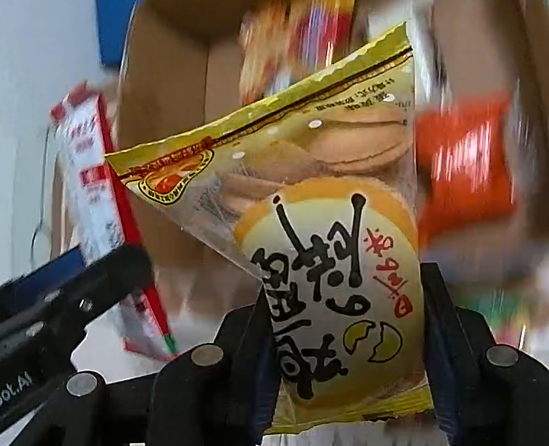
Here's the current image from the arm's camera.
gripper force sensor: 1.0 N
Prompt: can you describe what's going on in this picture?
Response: a black robot gripper is holding up a partly clear snack packet with yellow edges and black asian lettering on it. behind it there's a cardboard box with blurry, colorful packets in it, including a bright red-orange one. a red and white packet is off to the left.

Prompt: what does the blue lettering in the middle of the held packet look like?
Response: the big lettering in the middle of that packet is actually black, not blue, and looks like brush-style asian writing.

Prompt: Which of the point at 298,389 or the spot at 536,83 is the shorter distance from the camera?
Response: The point at 298,389.

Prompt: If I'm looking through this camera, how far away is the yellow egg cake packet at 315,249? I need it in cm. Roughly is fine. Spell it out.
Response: Ten centimetres.

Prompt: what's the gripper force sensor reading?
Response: the gripper force sensor reads 1.0 N.

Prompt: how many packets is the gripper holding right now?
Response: the gripper is holding one packet.

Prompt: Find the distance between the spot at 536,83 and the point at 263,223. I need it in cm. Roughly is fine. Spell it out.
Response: Twenty-eight centimetres.

